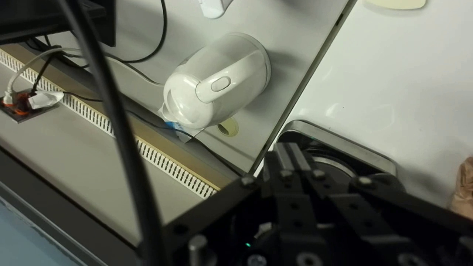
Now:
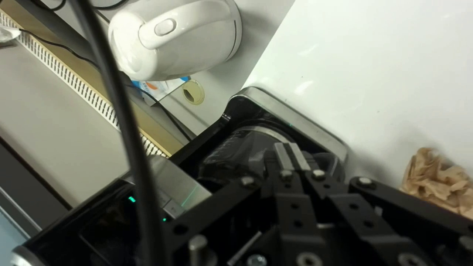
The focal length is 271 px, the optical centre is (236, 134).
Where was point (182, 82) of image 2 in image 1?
hidden
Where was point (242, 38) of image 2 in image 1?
[271, 74]
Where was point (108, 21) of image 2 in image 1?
[138, 72]
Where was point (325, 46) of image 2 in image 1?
[362, 79]
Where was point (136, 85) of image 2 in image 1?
[170, 126]
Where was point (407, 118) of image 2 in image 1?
[448, 132]
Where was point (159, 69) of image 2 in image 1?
[213, 117]
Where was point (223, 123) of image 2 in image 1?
hidden
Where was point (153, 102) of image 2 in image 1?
[189, 138]
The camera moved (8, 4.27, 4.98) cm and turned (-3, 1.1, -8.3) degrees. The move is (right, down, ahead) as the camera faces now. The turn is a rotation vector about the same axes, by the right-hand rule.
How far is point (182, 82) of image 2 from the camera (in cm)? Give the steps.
Match in image 1: hidden, so can't triangulate
Depth by eye ≈ 71.5 cm
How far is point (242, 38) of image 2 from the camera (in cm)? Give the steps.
Match in image 1: (271, 74)
Lens distortion: small
Corrected for the turn = (271, 74) rotated by (3, -1.1, 8.3) degrees = (276, 65)
Parallax in x = 276 - 242 = 34 px
Pixels from centre = 276 - 236 = 40 px
Depth = (focal length × move right - pixels from centre × move ahead) / parallax = (271 × 8 - 40 × 4.98) / 34 = (2168 - 199.2) / 34 = 1968.8 / 34 = 57.9 cm
